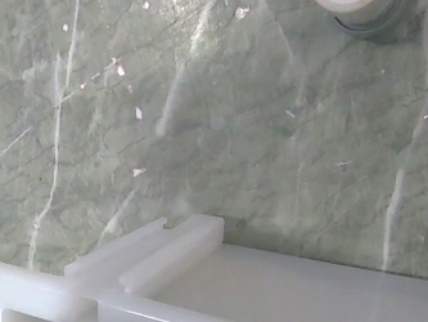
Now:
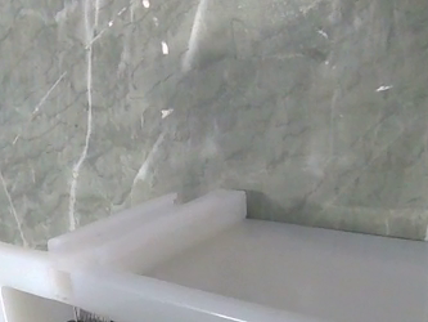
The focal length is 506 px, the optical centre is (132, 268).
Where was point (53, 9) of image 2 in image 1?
[20, 67]
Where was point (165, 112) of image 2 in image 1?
[137, 171]
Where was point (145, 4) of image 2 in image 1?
[120, 72]
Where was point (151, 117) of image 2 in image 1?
[122, 175]
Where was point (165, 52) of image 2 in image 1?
[138, 116]
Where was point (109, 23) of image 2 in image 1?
[81, 86]
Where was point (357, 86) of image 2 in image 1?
[320, 160]
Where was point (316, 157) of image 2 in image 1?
[283, 218]
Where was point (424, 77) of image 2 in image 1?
[377, 157]
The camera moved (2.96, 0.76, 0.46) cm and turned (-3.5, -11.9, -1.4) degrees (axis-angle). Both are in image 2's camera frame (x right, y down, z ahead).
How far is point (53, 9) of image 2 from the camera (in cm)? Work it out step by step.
Same point in image 1: (20, 67)
Lens distortion: small
Without the rotation = (20, 67) rotated by (3.5, 11.9, 1.4) degrees = (131, 34)
Shift in x = 131 - 53 = 78 px
Pixels from centre = 131 - 132 = -1 px
Depth = (focal length * move right - pixels from centre * move ahead) / shift = (506 * 2.96 - (-1) * 0.46) / 78 = (1497.76 - (-0.46)) / 78 = 1498.22 / 78 = 19.2 cm
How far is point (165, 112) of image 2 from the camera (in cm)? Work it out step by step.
Same point in image 1: (137, 171)
Lens distortion: small
Without the rotation = (137, 171) rotated by (3.5, 11.9, 1.4) degrees = (248, 137)
Shift in x = 248 - 165 = 83 px
Pixels from centre = 248 - 132 = 116 px
Depth = (focal length * move right - pixels from centre * move ahead) / shift = (506 * 2.96 - 116 * 0.46) / 83 = (1497.76 - 53.36) / 83 = 1444.4 / 83 = 17.4 cm
